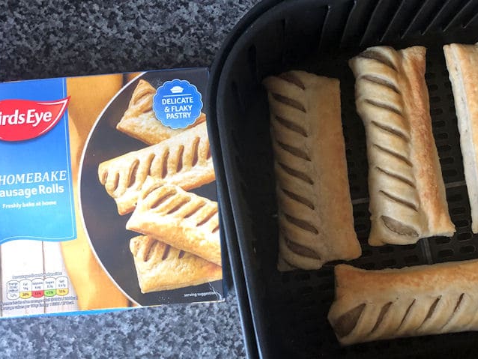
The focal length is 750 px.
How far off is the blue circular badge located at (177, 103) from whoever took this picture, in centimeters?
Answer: around 48.5 cm
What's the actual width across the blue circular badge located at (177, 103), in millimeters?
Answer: around 32 mm
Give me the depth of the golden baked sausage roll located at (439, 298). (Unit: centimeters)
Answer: around 46.5 cm
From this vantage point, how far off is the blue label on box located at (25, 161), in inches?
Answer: around 19.1 in
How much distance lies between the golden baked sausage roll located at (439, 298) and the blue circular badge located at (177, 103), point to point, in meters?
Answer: around 0.207 m
